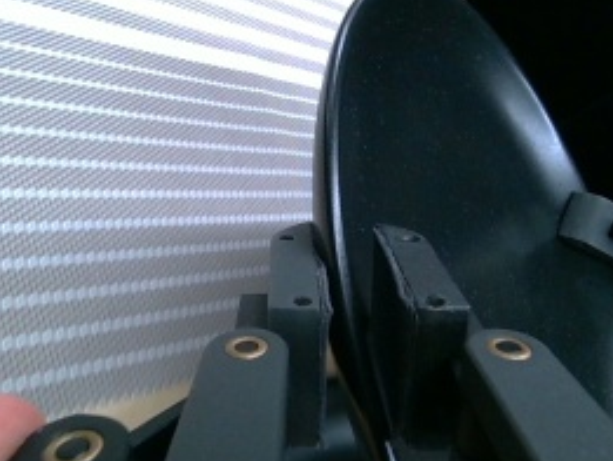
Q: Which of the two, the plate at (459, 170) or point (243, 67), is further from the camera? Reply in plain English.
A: Point (243, 67) is more distant.
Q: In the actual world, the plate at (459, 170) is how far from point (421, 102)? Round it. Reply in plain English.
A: Estimated: 0.03 metres.
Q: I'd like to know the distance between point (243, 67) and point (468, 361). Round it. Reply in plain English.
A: Approximately 0.24 metres.
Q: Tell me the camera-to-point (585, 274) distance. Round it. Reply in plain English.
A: Roughly 0.22 metres.
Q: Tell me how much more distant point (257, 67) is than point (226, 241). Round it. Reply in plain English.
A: Roughly 0.07 metres farther from the camera.
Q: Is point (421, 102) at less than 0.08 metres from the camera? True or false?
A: false
